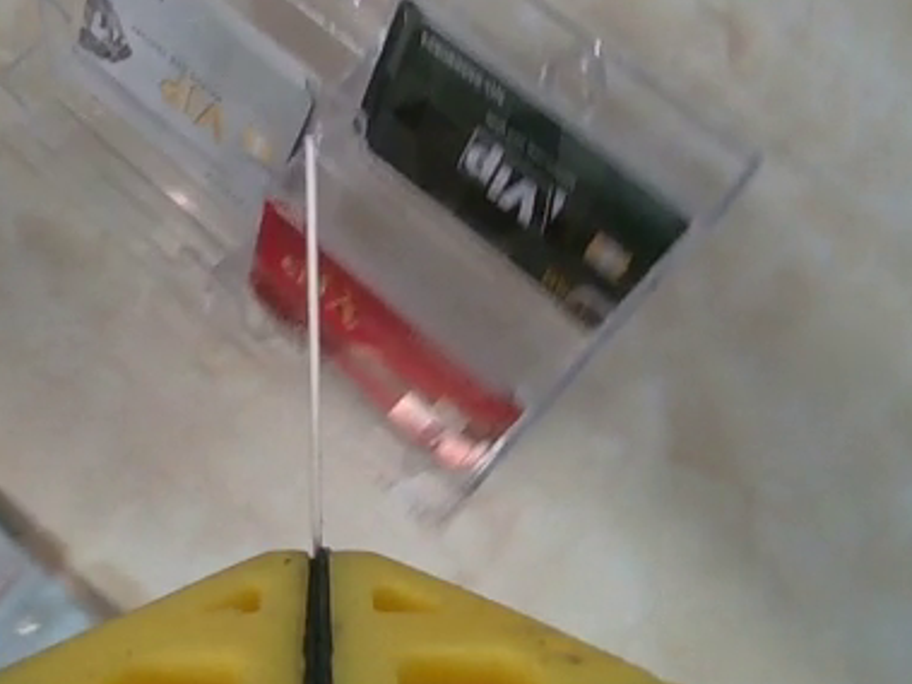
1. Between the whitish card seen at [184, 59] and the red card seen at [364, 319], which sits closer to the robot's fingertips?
The red card.
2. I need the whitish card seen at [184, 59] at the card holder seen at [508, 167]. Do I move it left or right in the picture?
Right.
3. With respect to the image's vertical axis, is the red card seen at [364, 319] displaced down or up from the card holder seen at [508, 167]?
Down.
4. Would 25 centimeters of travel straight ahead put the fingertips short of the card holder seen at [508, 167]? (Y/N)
N.
